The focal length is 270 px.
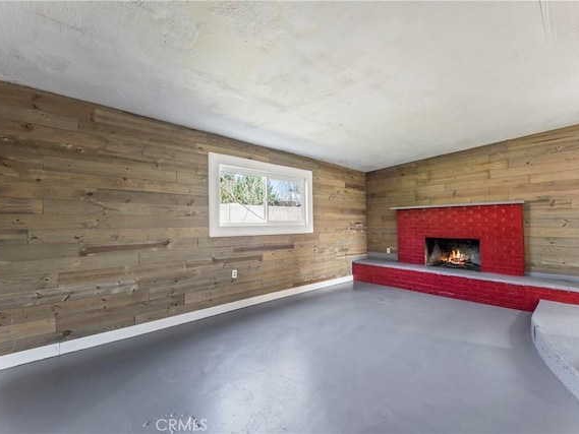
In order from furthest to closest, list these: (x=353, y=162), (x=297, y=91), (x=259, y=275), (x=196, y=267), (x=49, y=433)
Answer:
(x=353, y=162)
(x=259, y=275)
(x=196, y=267)
(x=297, y=91)
(x=49, y=433)

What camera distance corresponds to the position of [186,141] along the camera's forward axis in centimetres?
340

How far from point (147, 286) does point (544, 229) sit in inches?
211

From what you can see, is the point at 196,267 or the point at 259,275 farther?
the point at 259,275

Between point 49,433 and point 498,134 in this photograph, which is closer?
point 49,433

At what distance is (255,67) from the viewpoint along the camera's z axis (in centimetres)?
218

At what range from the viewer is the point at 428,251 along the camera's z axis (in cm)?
509

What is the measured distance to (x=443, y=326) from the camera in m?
3.03

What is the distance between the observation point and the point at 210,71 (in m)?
2.23

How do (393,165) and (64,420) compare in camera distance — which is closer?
(64,420)

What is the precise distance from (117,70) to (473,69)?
2937mm

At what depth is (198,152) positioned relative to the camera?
3.50m

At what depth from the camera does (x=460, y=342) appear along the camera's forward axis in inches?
103

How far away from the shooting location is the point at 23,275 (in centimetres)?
240

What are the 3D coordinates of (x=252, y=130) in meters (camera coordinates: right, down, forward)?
(-0.48, -1.14, 3.54)

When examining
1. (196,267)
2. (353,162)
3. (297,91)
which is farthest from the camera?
(353,162)

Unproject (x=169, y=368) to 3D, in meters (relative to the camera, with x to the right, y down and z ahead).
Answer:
(-0.99, 1.25, 2.23)

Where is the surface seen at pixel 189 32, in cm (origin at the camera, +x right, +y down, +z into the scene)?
(-65, -122, 178)

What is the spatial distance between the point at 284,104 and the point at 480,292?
3856mm

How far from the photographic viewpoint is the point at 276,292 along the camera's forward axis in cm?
427

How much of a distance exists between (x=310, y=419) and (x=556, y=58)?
3.21 meters

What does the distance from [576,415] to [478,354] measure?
2.54 ft

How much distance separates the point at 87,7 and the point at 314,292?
14.3ft
